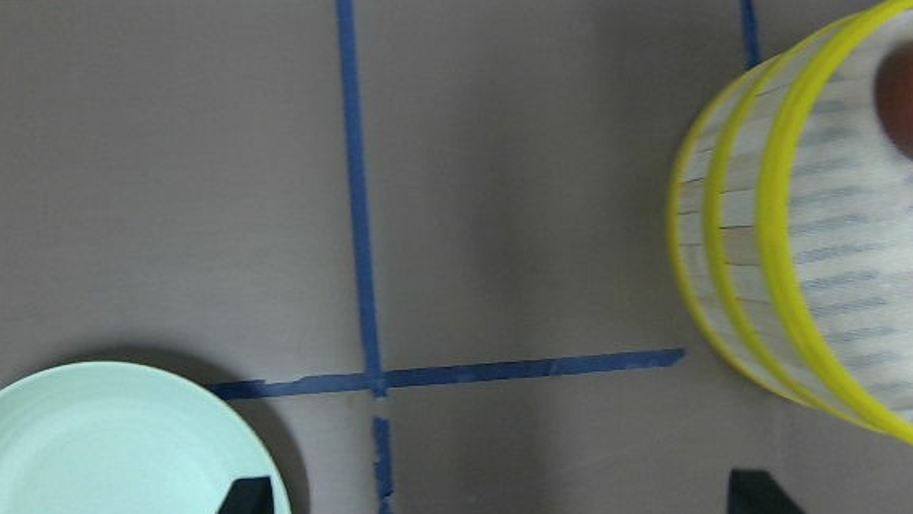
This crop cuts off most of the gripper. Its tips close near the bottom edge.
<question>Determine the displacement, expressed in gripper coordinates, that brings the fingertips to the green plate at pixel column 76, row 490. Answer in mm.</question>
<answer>You'd move 220 mm to the left, 120 mm down and 246 mm forward.</answer>
